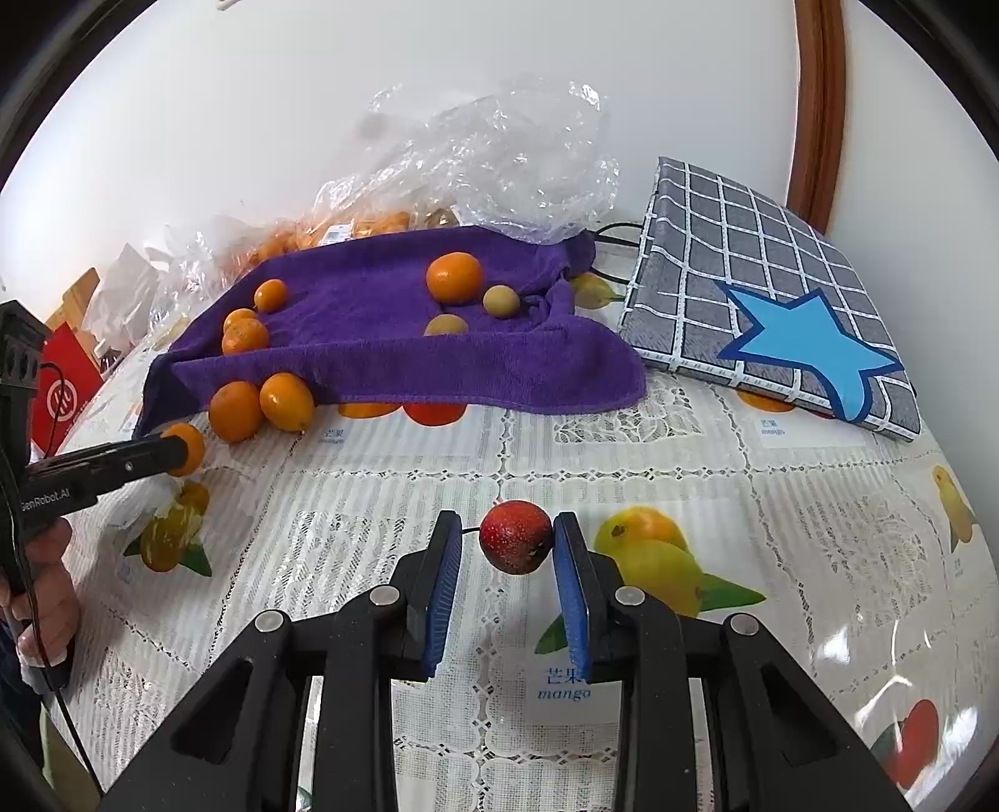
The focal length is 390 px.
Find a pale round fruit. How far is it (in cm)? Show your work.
Pixel: (459, 322)
Opposite edges: (427, 325), (466, 322)
Size in the image = √((466 - 427)² + (325 - 322)²) = 39 px
Actual size ≈ 2.4 cm
Distance = focal length · actual size / size in the image = 390 · 2.4 / 39 = 24.0 cm
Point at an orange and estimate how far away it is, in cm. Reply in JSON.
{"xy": [234, 410], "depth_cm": 18.9}
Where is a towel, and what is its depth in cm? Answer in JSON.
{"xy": [348, 331], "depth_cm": 27.0}
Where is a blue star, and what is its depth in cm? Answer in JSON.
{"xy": [799, 333], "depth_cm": 20.7}
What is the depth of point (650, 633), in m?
0.06
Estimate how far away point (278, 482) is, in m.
0.18
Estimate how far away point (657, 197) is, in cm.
31.6
